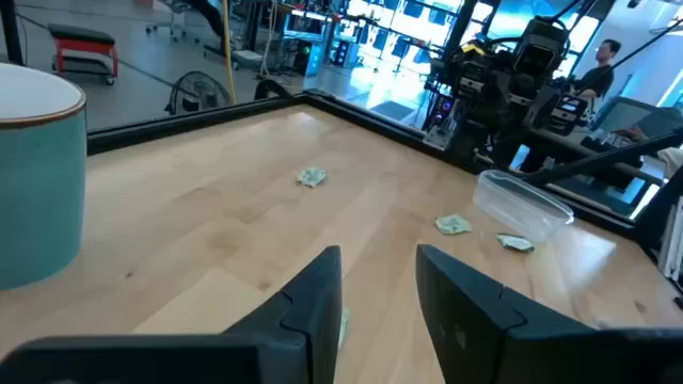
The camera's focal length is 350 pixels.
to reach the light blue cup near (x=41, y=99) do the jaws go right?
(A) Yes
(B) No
(B)

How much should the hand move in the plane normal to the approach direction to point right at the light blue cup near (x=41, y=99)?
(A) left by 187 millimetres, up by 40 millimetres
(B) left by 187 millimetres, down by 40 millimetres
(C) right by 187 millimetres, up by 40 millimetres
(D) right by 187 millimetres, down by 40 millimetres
(A)

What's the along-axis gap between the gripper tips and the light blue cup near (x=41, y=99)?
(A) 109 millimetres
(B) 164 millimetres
(A)

